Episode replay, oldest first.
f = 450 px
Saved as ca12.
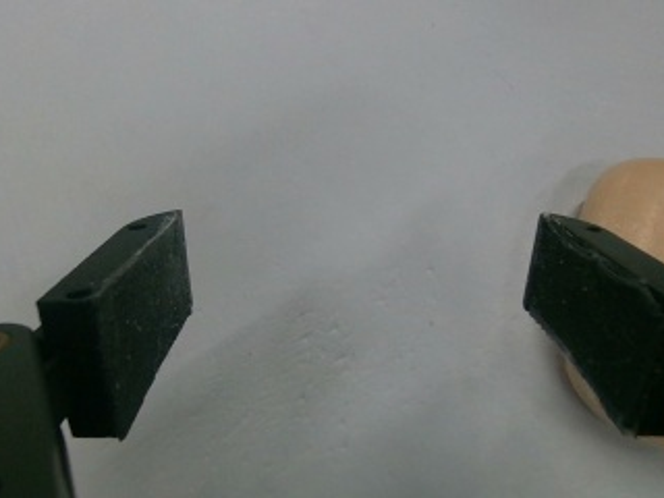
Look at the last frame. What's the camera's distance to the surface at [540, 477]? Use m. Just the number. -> 0.124
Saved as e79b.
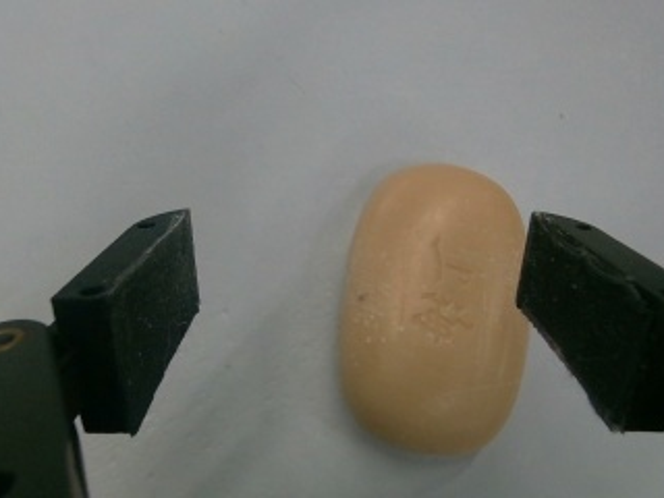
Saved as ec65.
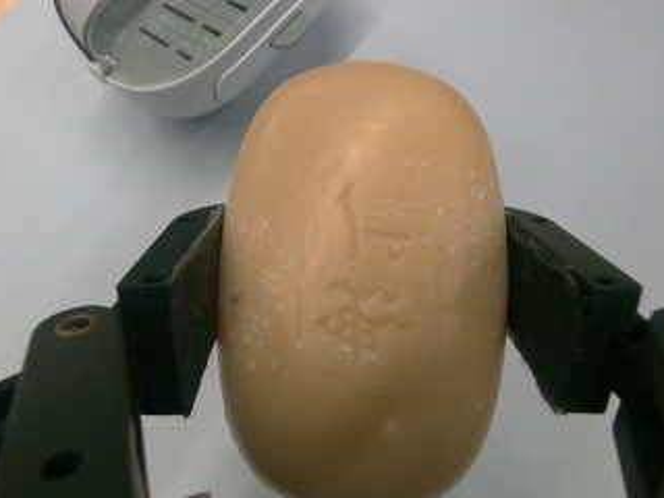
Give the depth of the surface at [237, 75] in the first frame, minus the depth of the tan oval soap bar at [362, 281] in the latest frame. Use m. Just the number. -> 0.106
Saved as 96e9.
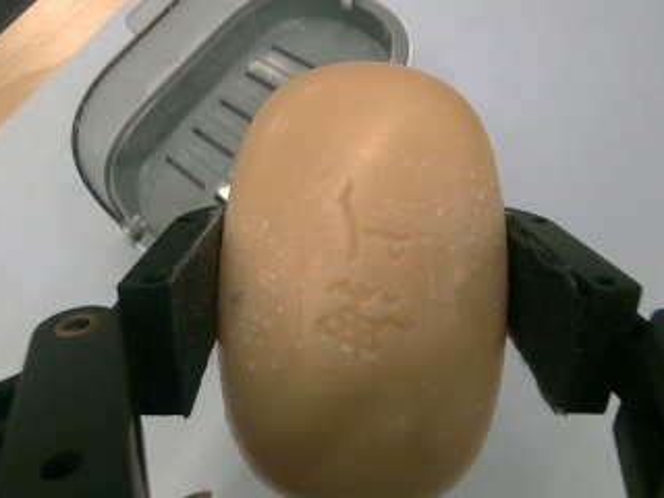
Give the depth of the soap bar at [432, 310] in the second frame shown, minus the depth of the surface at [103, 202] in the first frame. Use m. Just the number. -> -0.020
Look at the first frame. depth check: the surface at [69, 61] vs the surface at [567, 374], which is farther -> surface at [69, 61]
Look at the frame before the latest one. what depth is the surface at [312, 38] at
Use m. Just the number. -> 0.239
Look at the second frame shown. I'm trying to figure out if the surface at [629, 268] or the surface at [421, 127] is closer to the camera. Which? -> surface at [629, 268]
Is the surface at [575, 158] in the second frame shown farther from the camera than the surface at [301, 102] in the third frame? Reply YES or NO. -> YES
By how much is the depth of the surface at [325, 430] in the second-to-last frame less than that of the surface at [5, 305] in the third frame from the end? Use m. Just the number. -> 0.081
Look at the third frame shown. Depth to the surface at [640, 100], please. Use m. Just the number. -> 0.221
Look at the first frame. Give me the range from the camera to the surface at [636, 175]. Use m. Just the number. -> 0.147
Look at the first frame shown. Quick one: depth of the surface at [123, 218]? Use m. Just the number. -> 0.151
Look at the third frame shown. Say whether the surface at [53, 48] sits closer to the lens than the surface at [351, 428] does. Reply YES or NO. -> NO
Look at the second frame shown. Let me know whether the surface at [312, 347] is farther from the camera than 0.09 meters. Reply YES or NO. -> YES
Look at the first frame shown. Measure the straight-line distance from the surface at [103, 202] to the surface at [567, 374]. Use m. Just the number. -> 0.160
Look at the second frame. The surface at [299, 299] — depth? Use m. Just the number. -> 0.159
